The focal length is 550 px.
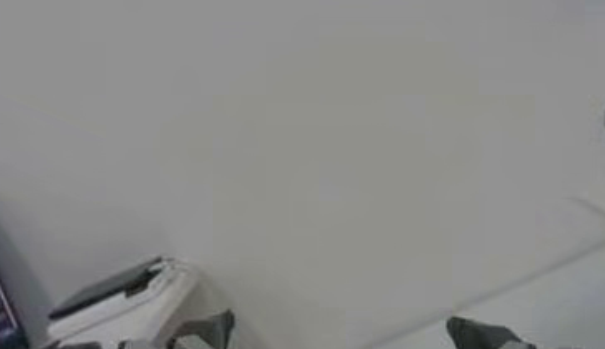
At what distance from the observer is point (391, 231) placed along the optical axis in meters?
0.675

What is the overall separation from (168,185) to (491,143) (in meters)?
0.402

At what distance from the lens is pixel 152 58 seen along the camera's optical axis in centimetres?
67.6

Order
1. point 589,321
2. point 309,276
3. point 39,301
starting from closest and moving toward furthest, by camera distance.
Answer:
point 589,321, point 309,276, point 39,301

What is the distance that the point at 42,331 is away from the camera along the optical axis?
76.9cm

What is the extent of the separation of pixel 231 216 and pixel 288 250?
8.4cm

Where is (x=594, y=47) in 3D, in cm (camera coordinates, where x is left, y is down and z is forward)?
(-32.7, -14.2, 60.2)

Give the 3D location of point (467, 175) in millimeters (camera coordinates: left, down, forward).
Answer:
(-199, 1, 649)

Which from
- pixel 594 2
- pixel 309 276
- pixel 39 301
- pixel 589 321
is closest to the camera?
pixel 589 321

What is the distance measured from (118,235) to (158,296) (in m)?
0.120

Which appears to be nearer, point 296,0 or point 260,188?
point 296,0

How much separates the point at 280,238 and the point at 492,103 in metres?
0.306

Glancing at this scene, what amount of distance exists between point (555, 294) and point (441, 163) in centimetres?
19.7

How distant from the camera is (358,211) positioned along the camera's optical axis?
2.219ft

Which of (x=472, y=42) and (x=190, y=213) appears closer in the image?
(x=472, y=42)

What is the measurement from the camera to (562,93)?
0.617 meters

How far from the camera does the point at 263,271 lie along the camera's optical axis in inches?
27.95

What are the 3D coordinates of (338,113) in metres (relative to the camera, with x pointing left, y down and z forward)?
(-0.043, -0.072, 0.656)

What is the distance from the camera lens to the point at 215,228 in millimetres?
708

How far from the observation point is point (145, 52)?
26.62 inches

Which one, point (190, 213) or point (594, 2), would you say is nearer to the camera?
point (594, 2)

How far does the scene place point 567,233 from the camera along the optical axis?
646 millimetres

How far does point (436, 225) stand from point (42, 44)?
0.538 m
